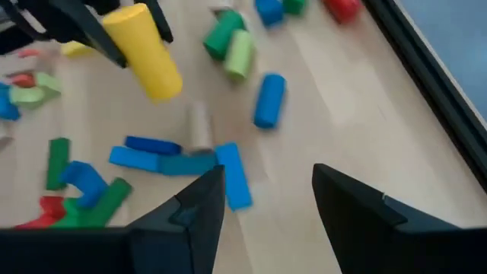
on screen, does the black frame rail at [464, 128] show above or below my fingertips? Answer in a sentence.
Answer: The black frame rail at [464, 128] appears above the fingertips in the image.
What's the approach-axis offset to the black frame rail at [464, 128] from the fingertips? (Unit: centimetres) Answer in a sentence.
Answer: The black frame rail at [464, 128] lies ahead of the gripper tips, along the gripper axis, by 13.1 cm.
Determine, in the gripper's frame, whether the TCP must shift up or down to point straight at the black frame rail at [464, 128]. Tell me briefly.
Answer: Move the gripper down.
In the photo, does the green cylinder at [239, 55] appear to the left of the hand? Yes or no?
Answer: yes
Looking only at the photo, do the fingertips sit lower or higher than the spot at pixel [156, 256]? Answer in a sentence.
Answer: In the photo, the fingertips appear higher than the spot at pixel [156, 256].
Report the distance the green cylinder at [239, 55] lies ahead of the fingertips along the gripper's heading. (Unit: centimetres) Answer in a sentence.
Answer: Depth-wise, along the approach, the green cylinder at [239, 55] lies in front of the fingers by 23.6 cm.
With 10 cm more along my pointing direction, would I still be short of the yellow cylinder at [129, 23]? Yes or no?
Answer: no
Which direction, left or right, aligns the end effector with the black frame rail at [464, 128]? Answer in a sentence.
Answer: To center on the black frame rail at [464, 128], the arm must translate right.
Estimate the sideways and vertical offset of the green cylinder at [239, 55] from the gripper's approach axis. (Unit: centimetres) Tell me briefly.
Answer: Shift 1.5 cm to the left and 4.0 cm up.
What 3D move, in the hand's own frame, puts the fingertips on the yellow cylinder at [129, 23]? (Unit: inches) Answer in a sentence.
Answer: You'd move 3.1 in to the left, 2.6 in up and 2.6 in forward.
